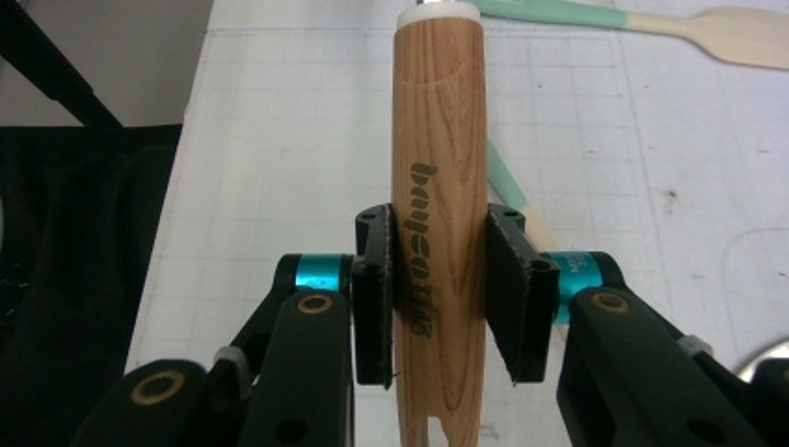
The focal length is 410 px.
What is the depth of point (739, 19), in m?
0.234
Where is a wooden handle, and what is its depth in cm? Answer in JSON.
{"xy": [440, 181], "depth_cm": 8.1}
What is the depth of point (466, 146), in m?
0.083
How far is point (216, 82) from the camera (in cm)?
23.1
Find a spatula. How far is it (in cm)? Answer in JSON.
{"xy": [741, 34], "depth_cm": 23.1}
